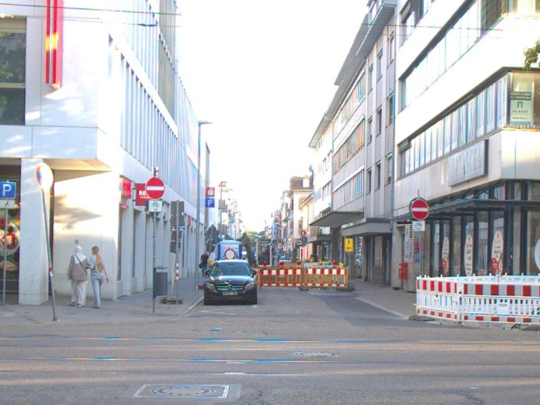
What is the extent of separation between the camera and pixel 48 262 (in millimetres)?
25953

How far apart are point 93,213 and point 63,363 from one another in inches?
611

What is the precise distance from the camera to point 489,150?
90.2 ft

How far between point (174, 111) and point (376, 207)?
12704mm

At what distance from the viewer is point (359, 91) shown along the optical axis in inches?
2473

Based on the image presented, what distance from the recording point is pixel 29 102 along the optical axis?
2549 centimetres

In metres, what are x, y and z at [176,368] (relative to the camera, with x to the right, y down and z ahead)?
(-1.32, 2.23, 12.99)

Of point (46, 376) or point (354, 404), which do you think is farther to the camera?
point (46, 376)

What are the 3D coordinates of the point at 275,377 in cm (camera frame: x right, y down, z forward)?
(7, 225, 1229)

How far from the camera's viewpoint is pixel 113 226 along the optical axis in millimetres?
28827

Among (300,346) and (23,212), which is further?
(23,212)

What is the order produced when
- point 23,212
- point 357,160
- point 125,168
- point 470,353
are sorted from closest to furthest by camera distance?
point 470,353 → point 23,212 → point 125,168 → point 357,160

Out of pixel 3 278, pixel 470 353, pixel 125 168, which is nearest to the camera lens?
pixel 470 353

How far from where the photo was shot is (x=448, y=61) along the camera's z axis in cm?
3523

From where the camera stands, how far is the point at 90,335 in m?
18.8

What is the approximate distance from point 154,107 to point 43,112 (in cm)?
1400

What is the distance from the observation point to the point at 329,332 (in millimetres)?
19804

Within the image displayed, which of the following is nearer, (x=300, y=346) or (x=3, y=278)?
(x=300, y=346)

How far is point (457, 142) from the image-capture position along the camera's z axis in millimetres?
32412

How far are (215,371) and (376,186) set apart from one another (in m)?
41.5

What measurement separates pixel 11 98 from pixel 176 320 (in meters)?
7.67

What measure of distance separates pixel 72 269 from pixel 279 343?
32.8ft

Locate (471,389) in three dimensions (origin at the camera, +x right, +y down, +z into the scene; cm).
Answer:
(246, 218, 1103)
